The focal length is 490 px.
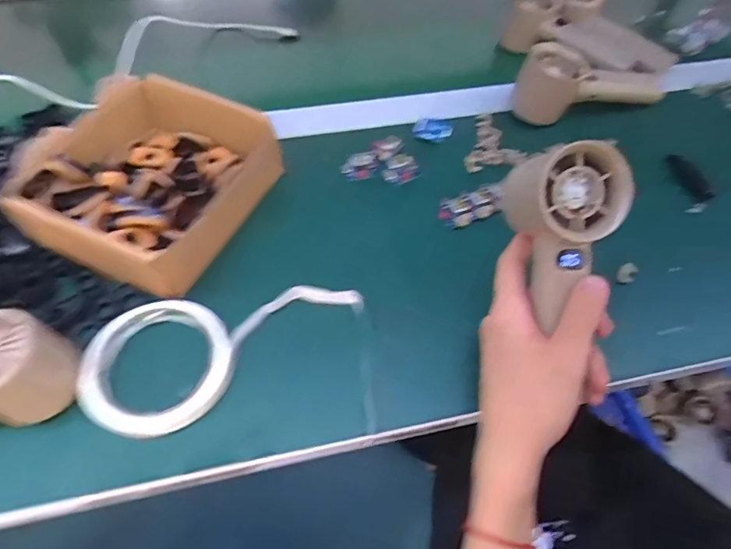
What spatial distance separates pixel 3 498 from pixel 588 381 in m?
0.367

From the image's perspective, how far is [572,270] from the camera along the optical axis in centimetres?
29.9

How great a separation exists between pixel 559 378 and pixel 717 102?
438mm

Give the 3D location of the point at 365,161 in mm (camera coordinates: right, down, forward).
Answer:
(0, -105, 457)

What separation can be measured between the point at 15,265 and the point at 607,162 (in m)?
0.424

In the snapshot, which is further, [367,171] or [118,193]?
[367,171]

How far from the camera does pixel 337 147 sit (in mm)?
472

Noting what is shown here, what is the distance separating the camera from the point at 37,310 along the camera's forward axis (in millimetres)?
369

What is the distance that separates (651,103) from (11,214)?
1.952ft

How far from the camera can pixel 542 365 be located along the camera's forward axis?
0.937ft

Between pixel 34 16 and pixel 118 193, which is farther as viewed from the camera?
pixel 34 16

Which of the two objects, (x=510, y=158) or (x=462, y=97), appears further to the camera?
(x=462, y=97)

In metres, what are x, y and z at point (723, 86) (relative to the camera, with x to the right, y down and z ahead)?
(0.396, -0.208, 0.544)

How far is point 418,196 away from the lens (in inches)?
18.10

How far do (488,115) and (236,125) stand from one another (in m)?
0.253

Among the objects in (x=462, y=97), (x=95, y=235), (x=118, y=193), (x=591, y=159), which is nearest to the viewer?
(x=591, y=159)

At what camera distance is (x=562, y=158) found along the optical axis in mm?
290

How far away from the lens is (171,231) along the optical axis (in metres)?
0.390

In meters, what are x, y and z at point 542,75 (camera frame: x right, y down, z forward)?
(0.164, -0.185, 0.456)

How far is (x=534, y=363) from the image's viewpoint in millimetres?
287

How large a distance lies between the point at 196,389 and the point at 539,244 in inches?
9.68

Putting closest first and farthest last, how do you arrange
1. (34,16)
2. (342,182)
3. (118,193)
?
(118,193) → (342,182) → (34,16)

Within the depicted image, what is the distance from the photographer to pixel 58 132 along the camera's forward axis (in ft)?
1.266
